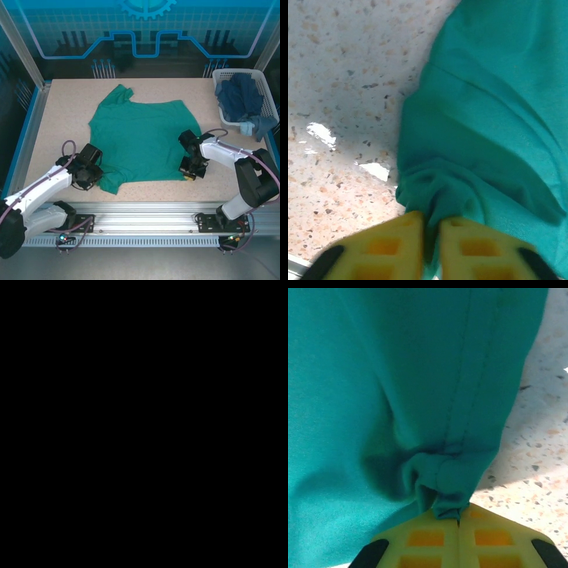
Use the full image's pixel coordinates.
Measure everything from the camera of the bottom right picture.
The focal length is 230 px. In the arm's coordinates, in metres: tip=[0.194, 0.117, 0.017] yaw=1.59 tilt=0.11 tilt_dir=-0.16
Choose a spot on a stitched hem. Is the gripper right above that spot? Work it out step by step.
Stitched hem: pixel (464, 375)
Spot straight below the gripper: (459, 496)
Error right in the picture ~ 0.001 m
Error up in the picture ~ 0.057 m
Picture right, in the arm's axes = (cos(yaw), sin(yaw)) = (cos(1.59), sin(1.59)) = (-0.019, 1.000)
Picture up, in the arm's axes = (-sin(yaw), cos(yaw)) = (-1.000, -0.019)
Move = error right * picture right + error up * picture up = 0.001 * (-0.019, 1.000) + 0.057 * (-1.000, -0.019) = (-0.057, 0.000) m
Goal = tip + move = (0.194, 0.117) + (-0.057, 0.000) = (0.137, 0.117) m
Length of the move = sqrt((-0.057)**2 + 0.000**2) = 0.057 m
Lined up (within 0.02 m)? 0.057 >= 0.02, so no
